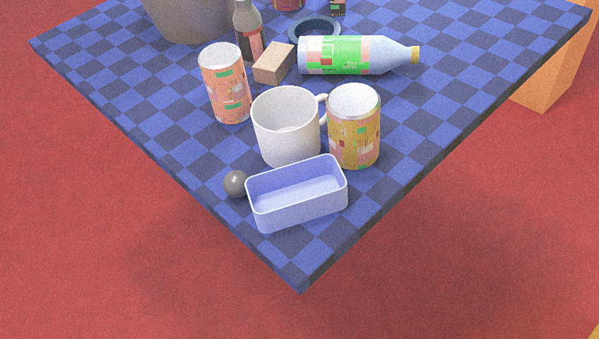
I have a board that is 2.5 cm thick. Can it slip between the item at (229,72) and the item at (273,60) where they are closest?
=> yes
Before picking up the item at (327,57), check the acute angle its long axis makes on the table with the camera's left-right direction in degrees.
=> 8°
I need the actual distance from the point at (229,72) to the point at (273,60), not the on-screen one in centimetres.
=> 14.8 cm
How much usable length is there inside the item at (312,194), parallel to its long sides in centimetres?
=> 12.7 cm
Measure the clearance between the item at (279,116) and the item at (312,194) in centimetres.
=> 2.3 cm
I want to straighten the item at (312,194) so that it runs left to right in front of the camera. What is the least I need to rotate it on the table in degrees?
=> 18°
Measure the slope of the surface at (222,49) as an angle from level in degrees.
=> 0°
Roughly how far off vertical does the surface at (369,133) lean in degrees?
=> 0°
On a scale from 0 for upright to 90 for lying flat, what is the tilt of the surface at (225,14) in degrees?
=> 11°
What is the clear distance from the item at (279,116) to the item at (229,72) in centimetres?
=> 5.1 cm
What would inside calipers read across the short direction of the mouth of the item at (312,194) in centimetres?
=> 6.4 cm
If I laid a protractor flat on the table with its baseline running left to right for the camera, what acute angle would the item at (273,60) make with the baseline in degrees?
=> 65°
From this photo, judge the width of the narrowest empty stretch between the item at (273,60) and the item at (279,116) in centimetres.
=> 10.3 cm
